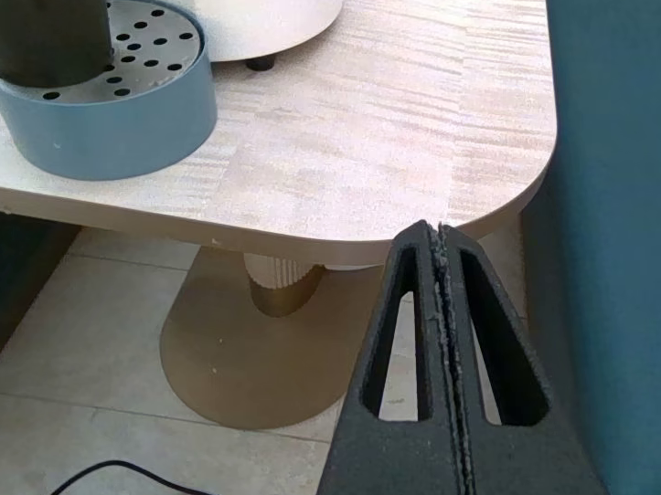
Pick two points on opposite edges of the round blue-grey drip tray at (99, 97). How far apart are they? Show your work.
Actual size ≈ 11.2 cm
Endpoints: (11, 134), (206, 53)
Apparent size = √((206 − 11)² + (134 − 53)²) = 211 px
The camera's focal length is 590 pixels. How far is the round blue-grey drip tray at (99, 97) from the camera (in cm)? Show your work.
Distance from the camera = focal length × actual size ÷ apparent size = 590 × 11.2 ÷ 211 = 31.3 cm
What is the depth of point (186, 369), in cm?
108.1
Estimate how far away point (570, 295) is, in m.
0.754
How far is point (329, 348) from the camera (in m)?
1.131
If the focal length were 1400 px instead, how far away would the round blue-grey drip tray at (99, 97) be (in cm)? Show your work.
Distance from the camera = focal length × actual size ÷ apparent size = 1400 × 11.2 ÷ 211 = 74.3 cm
